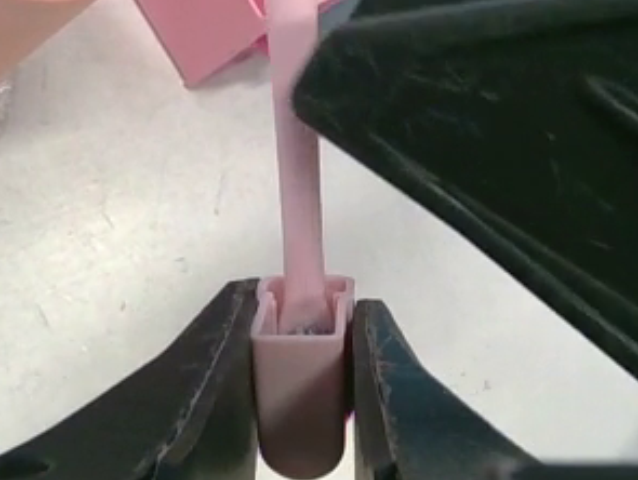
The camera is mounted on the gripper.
Operator: Figure out the depth difference between the point at (76,221) and the closer point at (273,349)
1. 22 inches 2. 10 inches
Robot: 2
Operator: what depth is the point at (407,74) at
1. 8 inches 2. 4 inches 3. 17 inches 4. 34 inches
Robot: 2
Operator: I want to know how far the point at (310,206) is from the camera.
1. 11 inches 2. 3 inches 3. 5 inches 4. 1 inch
Robot: 3
